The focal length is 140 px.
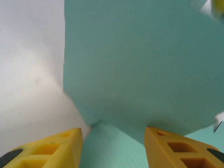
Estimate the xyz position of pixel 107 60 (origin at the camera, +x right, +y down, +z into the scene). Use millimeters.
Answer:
(-2, -13, 78)

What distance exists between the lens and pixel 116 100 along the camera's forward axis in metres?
0.095

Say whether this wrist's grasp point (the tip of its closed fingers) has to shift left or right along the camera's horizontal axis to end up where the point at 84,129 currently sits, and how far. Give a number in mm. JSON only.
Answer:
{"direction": "left", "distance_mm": 24}

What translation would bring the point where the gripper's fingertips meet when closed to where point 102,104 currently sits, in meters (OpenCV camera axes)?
(-0.009, -0.019, 0.013)

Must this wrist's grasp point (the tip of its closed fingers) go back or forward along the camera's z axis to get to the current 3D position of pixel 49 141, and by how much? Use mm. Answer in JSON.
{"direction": "back", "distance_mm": 22}

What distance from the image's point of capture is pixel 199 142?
6.9 centimetres

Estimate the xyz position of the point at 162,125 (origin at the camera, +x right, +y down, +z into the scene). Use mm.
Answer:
(33, 27, 88)

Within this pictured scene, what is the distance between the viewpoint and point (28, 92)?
0.107 m

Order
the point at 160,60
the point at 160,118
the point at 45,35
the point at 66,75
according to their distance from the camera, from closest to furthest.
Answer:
the point at 160,60 → the point at 160,118 → the point at 66,75 → the point at 45,35

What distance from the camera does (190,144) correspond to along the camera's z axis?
0.067m

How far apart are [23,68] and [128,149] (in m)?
0.116

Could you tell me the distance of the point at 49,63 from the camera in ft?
0.399

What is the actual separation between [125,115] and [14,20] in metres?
0.125

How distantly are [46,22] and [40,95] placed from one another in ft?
0.243

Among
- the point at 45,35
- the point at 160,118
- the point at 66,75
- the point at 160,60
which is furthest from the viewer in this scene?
the point at 45,35

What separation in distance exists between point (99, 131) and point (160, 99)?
0.067 m

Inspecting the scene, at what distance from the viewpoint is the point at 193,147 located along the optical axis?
64 millimetres

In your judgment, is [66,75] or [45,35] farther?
[45,35]

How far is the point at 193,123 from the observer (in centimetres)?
7.6

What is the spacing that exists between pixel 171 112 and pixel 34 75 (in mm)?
107

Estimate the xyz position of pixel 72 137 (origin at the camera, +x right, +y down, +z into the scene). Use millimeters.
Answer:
(-22, 29, 76)

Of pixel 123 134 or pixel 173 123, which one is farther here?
pixel 123 134

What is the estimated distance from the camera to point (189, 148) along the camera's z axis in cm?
6.7

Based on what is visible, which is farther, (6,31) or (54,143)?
(6,31)

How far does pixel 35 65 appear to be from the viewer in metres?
0.116

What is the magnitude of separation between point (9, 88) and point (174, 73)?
11.3 centimetres

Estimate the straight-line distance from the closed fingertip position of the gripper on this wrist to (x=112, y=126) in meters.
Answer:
0.035
